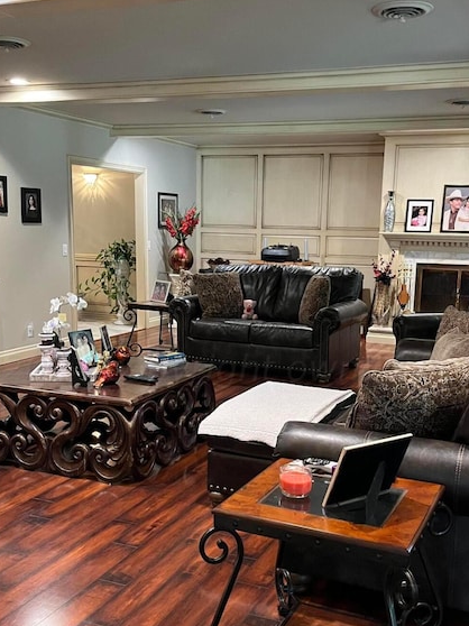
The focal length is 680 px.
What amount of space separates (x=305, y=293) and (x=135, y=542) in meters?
3.98

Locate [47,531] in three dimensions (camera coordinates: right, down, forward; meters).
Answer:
(-0.88, 1.03, 3.18)

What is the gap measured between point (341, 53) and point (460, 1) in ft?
4.09

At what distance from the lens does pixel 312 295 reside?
21.6 ft

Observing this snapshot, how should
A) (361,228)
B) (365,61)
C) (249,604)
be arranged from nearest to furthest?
(249,604) → (365,61) → (361,228)

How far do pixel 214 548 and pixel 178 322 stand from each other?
410cm

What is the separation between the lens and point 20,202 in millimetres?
7317

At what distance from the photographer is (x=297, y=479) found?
2037 mm

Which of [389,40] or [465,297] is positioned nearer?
[389,40]

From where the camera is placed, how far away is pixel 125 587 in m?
2.66

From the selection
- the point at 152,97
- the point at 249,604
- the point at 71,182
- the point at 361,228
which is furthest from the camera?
the point at 361,228

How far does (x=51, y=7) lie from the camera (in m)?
3.50

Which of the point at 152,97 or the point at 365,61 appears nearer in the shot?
the point at 365,61

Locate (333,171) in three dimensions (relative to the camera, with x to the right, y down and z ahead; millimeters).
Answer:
(1410, -1994, 9851)

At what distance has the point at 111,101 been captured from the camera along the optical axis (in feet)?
20.4

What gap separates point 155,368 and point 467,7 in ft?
8.91

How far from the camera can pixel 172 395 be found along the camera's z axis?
416cm

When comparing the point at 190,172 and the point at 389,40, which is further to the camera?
the point at 190,172

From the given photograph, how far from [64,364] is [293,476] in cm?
253

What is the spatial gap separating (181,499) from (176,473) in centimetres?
38

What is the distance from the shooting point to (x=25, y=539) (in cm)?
309

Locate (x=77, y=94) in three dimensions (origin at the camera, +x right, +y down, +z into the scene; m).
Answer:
(-1.37, -1.90, 6.25)

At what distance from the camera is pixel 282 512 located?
6.39ft
